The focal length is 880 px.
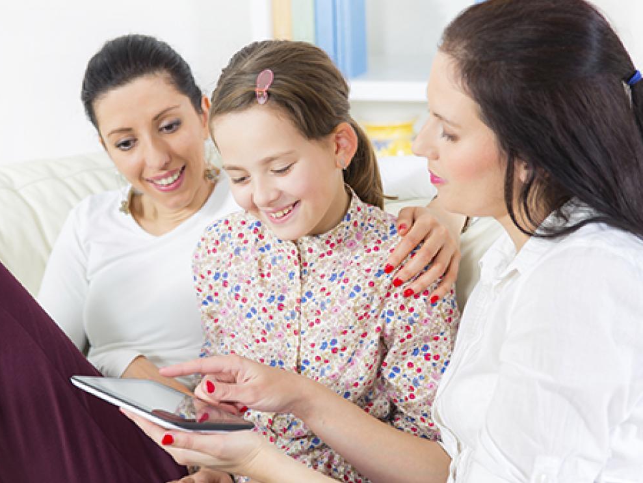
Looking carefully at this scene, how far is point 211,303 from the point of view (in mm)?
1420

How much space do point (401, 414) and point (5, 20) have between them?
191 cm

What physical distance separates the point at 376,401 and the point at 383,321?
124mm

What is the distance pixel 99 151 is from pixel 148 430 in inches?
61.9

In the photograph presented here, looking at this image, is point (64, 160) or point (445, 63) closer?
point (445, 63)

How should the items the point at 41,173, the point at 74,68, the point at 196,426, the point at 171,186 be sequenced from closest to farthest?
the point at 196,426
the point at 171,186
the point at 41,173
the point at 74,68

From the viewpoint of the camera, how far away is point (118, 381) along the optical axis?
3.67ft

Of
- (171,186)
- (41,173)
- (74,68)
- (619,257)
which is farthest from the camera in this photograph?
(74,68)

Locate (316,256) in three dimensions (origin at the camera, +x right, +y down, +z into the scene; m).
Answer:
(-0.01, 0.02, 1.34)

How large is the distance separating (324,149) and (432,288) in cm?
26

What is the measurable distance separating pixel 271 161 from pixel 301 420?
1.28 feet

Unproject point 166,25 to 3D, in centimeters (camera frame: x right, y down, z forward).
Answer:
(-49, -68, 273)

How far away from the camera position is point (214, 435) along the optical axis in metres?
1.07

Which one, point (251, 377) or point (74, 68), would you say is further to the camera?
point (74, 68)

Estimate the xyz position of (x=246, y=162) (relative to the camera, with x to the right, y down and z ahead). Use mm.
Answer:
(-103, -109, 1209)

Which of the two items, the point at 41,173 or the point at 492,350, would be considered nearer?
the point at 492,350

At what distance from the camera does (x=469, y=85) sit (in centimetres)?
93

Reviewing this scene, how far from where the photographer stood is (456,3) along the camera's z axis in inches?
99.7

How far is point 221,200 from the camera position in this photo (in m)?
1.71

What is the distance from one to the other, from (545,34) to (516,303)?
0.27m

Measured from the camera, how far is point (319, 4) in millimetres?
2500

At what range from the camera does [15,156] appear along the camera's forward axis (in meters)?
2.76

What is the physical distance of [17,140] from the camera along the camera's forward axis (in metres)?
2.74
